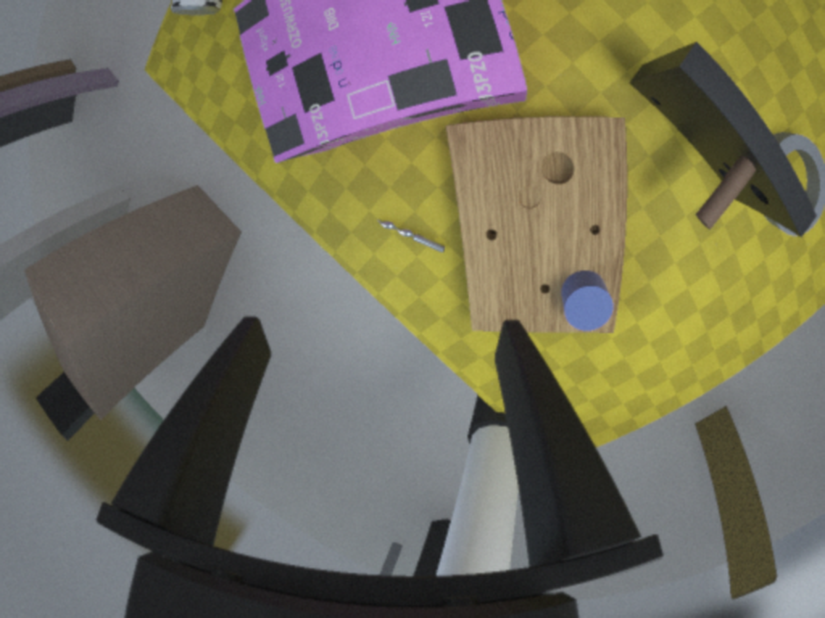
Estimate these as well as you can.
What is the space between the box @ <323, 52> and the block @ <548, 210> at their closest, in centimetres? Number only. 1.2
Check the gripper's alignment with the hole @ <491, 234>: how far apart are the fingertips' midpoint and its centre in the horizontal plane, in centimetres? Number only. 3.8
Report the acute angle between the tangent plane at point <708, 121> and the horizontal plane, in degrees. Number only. 90
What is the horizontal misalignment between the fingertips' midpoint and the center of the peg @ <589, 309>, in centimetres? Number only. 13.3
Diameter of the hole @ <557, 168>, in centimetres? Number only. 2.7
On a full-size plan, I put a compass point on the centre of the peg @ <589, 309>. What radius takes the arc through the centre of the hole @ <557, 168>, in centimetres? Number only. 11.5
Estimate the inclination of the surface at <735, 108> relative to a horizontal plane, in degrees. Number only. 0
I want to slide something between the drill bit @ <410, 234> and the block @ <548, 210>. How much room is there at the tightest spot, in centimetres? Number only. 2.5
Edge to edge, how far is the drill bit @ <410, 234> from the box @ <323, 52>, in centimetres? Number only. 8.8
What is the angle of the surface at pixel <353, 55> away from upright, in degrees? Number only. 90
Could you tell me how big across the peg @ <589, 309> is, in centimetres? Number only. 4.3
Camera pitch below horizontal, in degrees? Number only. 54
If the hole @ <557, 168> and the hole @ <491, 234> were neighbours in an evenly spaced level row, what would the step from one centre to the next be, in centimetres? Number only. 8.3
